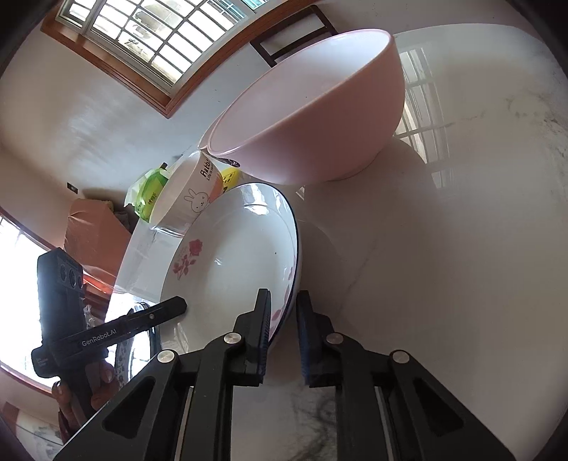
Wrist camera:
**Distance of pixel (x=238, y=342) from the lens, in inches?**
2.9

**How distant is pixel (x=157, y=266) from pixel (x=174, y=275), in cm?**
14.8

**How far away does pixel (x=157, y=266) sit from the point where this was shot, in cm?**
32.7

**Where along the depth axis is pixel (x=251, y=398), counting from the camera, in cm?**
11.8

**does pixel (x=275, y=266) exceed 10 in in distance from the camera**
No.

